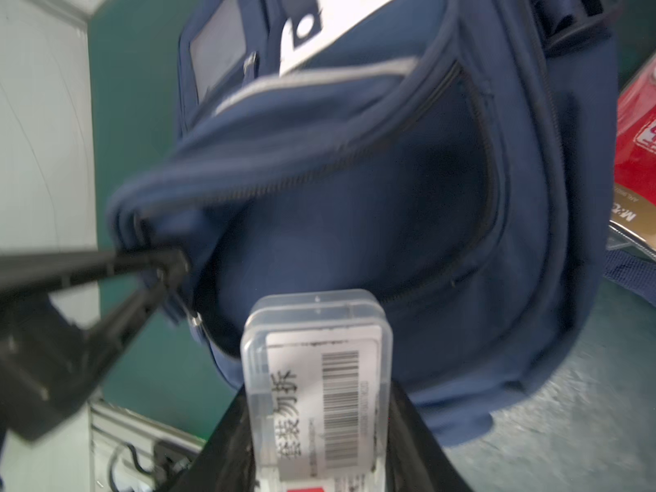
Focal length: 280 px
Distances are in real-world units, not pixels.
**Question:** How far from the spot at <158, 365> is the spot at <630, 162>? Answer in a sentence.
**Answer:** The vector from the spot at <630, 162> to the spot at <158, 365> has a length of 22.2 inches.

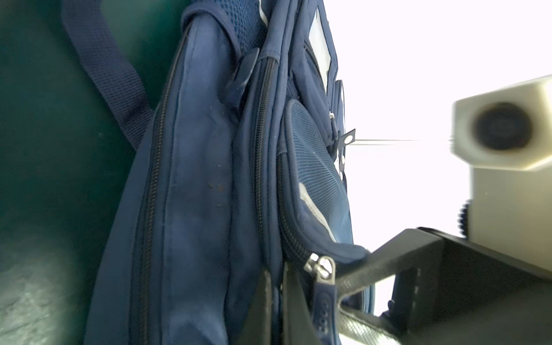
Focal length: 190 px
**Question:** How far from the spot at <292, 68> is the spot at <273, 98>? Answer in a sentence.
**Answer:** The vector from the spot at <273, 98> to the spot at <292, 68> has a length of 2.3 inches.

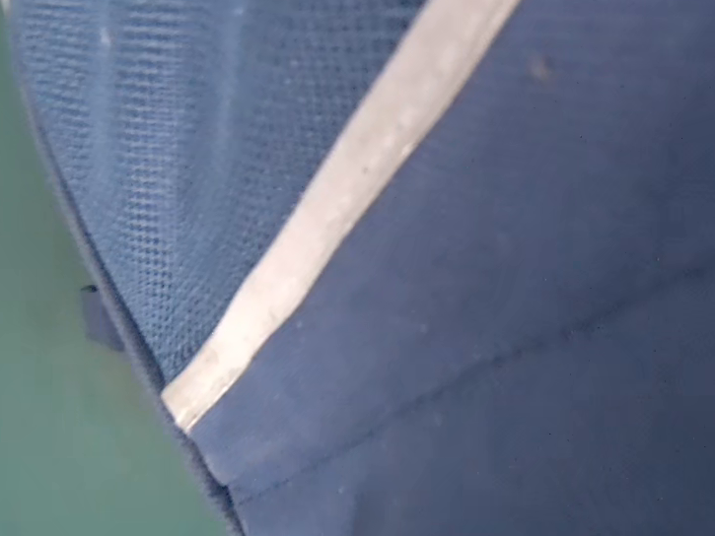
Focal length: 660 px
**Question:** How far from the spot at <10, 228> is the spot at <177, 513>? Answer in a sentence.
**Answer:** The vector from the spot at <177, 513> to the spot at <10, 228> has a length of 6.9 inches.

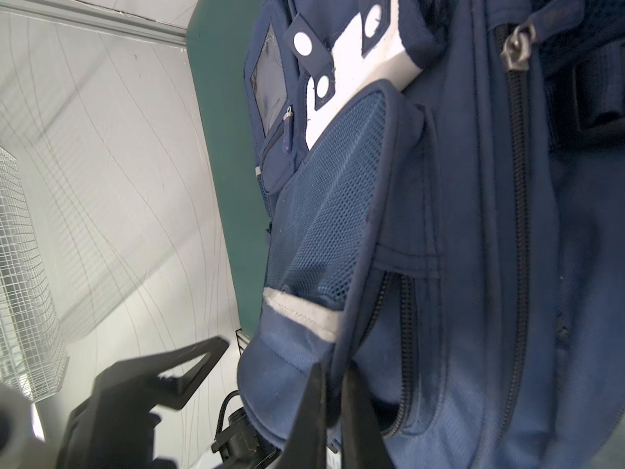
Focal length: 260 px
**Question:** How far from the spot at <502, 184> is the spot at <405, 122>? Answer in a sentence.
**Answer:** The vector from the spot at <405, 122> to the spot at <502, 184> has a length of 1.7 inches.

